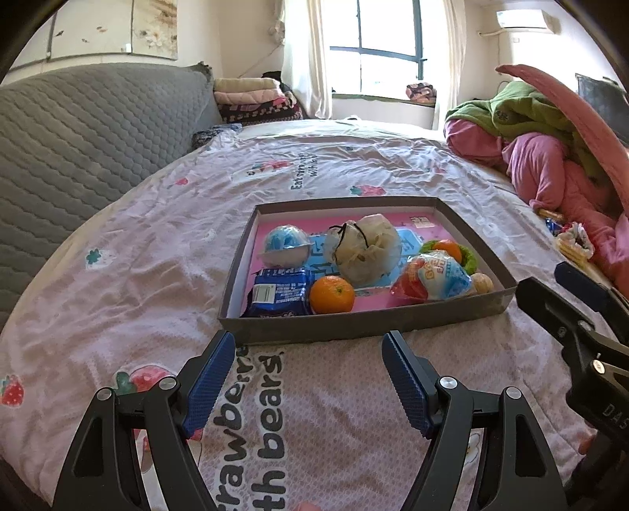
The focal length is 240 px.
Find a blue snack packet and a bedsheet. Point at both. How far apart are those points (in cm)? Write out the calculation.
Blue snack packet: at (280, 291), depth ≈ 22.1 cm
Bedsheet: at (123, 304), depth ≈ 24.0 cm
Gap across the image ≈ 21.3 cm
Depth gap = 24.0 - 22.1 = 1.9 cm
Straight-line distance = √(gap across the image² + depth gap²) = √(21.3² + 1.9²) = 21.4 cm
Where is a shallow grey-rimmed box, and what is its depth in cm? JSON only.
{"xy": [348, 325], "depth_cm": 19.6}
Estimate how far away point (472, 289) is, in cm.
18.5
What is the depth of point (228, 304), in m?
0.218
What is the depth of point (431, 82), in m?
2.053
